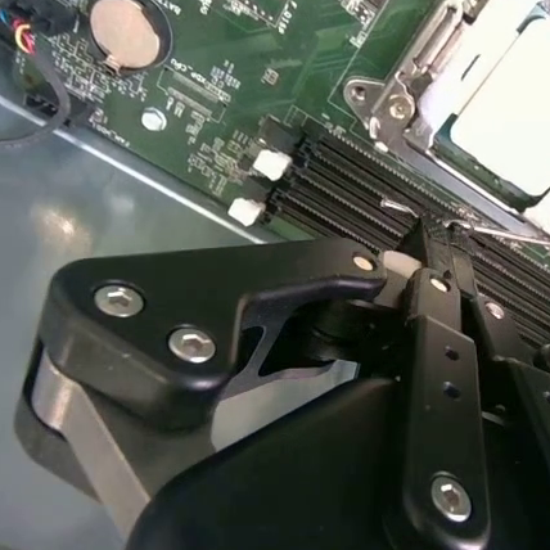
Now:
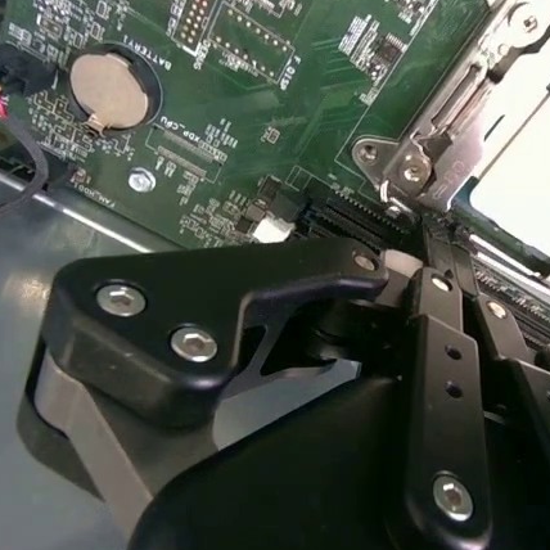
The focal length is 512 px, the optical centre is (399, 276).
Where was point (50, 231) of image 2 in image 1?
[71, 165]
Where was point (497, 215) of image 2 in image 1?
[476, 150]
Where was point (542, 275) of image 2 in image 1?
[519, 211]
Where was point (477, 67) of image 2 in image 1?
[453, 9]
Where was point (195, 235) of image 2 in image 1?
[202, 173]
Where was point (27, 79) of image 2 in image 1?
[52, 19]
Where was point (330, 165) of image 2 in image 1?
[324, 105]
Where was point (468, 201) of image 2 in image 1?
[449, 137]
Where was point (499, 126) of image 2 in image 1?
[475, 66]
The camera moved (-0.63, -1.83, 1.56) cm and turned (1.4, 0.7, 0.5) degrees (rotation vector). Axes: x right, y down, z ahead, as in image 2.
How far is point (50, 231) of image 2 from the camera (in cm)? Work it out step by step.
In image 1: (71, 165)
Lens distortion: too large to triangulate
Depth by eye ≈ 14.6 cm
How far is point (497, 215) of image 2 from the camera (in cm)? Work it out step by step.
In image 1: (476, 150)
Lens distortion: small
Without the rotation = (476, 150) rotated by (-1.4, -0.7, -0.5) degrees = (468, 163)
Shift in y = 163 - 215 = -52 px
Pixels from centre = 163 - 276 = -113 px
Depth = (focal length * move down - pixels from centre * move ahead) / shift = (512 * (-1.83) - (-113) * 1.56) / (-52) = (-936.96 - (-176.28)) / (-52) = -760.68 / (-52) = 14.6 cm
